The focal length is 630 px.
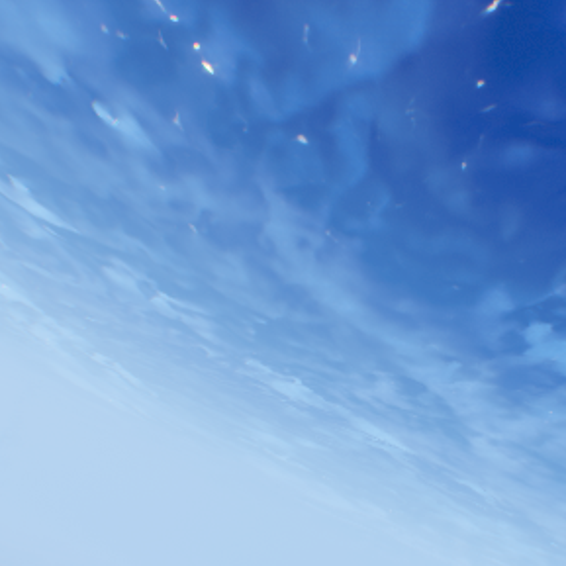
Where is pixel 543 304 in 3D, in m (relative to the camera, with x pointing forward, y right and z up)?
(11.22, 4.91, -0.40)

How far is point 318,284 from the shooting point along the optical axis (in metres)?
15.4

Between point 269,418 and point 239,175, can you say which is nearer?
point 239,175

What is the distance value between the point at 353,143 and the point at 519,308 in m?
4.57

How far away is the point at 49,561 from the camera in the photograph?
46036 mm

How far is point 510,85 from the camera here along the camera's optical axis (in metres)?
7.72

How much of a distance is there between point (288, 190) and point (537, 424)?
9.78 m

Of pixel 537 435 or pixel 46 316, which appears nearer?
pixel 537 435

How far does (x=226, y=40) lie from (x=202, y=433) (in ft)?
145

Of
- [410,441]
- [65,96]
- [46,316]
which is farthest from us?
[46,316]

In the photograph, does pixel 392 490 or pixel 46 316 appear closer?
pixel 46 316

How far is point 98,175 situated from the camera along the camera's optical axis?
52.4ft

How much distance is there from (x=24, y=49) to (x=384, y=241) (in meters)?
6.96

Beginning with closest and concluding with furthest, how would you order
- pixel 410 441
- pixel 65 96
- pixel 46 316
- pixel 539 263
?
pixel 539 263, pixel 65 96, pixel 410 441, pixel 46 316

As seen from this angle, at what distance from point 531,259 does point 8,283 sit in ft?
85.6

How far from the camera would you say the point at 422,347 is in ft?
51.3

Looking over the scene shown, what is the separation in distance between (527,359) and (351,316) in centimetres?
466

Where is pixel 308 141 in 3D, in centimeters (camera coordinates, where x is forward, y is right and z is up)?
(1079, 52, 215)

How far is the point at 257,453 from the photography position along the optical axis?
47.5m

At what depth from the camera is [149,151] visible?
13774mm

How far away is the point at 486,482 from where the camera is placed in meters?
24.8

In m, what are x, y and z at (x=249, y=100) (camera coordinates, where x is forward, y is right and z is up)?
(10.69, -0.37, 2.68)

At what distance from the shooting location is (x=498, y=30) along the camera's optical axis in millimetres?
7233
